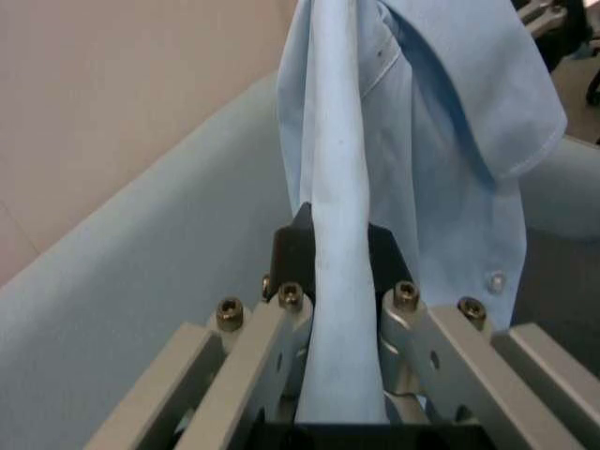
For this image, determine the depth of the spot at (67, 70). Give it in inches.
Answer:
19.6 in
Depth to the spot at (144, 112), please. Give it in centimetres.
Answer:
59.4 cm
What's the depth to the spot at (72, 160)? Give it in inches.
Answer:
20.2 in
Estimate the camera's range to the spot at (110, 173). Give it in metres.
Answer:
0.558 m
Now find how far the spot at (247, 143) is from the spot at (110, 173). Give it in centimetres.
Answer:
25.5 cm
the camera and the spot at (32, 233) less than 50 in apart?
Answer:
Yes
